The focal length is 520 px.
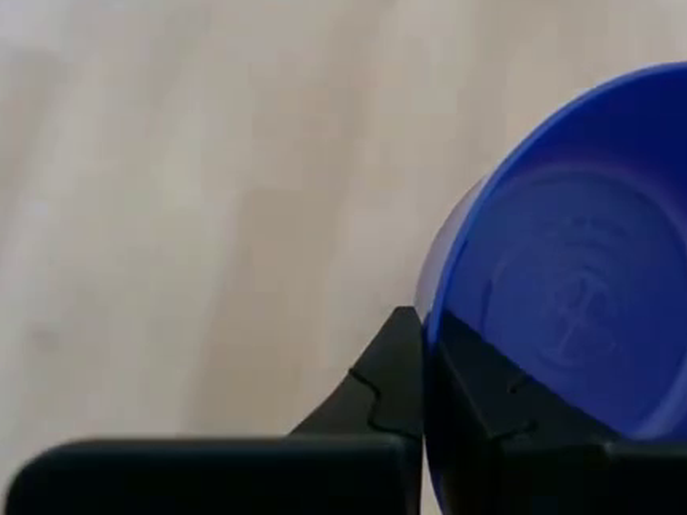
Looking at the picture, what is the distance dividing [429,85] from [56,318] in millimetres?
198

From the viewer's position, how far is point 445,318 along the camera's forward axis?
9.8cm

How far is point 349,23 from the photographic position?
25.6 centimetres

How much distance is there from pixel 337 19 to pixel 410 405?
23.4 cm

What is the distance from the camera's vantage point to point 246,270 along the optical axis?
0.757 feet

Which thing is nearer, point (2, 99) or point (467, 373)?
point (467, 373)

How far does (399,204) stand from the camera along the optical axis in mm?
240

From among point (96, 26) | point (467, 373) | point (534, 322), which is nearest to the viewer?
point (467, 373)

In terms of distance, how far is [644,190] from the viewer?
135mm

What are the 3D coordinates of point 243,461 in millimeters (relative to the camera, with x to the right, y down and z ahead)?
(-6, 13, 34)

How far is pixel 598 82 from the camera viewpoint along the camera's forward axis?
25.7 centimetres

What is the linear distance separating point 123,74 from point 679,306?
9.61 inches

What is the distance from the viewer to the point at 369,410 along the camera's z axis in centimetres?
6.4

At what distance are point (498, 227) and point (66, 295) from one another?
18.4cm

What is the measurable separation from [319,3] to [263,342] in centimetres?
16.7

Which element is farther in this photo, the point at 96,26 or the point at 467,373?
the point at 96,26

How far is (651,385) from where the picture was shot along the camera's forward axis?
0.140 m

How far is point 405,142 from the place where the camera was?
24.6 centimetres

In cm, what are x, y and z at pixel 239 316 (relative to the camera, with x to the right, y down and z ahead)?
(-4.4, 2.5, 22.7)

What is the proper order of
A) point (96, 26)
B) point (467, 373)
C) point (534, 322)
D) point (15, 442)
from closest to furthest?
point (467, 373)
point (534, 322)
point (15, 442)
point (96, 26)

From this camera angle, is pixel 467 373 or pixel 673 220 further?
pixel 673 220

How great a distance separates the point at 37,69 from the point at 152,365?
0.146 meters

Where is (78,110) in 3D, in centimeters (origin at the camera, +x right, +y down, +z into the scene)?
(-11.9, -6.7, 24.1)
